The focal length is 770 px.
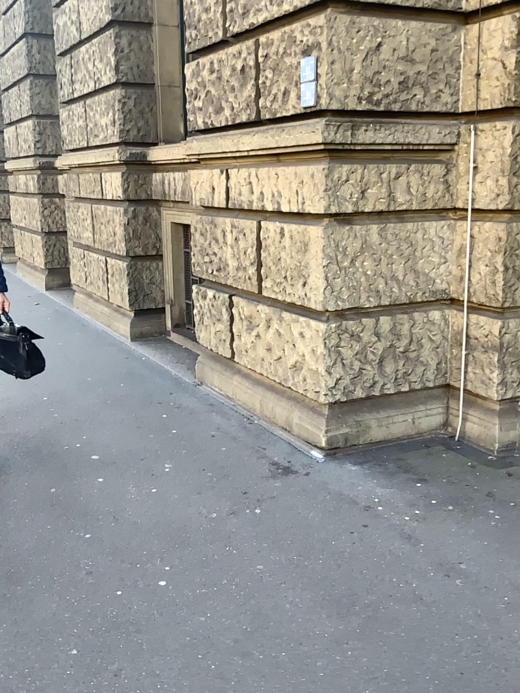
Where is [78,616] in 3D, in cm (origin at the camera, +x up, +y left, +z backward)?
(-94, 63, -271)

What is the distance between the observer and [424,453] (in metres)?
4.23

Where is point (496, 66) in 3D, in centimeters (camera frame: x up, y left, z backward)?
(142, -121, -391)

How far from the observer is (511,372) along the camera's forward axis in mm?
4186

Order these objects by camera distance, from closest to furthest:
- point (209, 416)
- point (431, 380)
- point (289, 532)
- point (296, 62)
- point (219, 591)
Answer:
point (219, 591)
point (289, 532)
point (296, 62)
point (431, 380)
point (209, 416)

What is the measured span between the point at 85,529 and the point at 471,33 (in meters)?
3.13

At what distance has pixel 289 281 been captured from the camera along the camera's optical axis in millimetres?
4374

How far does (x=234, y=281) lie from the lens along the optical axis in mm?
4962

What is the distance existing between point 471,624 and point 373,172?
2.37m

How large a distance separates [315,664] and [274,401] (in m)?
2.46

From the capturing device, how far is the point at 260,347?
15.5ft

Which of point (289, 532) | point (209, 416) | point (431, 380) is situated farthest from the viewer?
point (209, 416)

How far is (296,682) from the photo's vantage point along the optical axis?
2354 millimetres

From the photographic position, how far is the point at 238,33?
14.9ft

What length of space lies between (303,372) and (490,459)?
1.11 m

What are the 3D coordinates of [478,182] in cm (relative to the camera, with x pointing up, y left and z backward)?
(87, -117, -410)

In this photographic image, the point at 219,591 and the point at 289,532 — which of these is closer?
the point at 219,591

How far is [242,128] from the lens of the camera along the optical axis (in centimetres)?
458

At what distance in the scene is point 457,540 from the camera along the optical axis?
324 cm

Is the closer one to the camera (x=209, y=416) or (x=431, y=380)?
(x=431, y=380)

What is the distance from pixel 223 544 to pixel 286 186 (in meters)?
2.03

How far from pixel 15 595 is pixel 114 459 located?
1369 millimetres
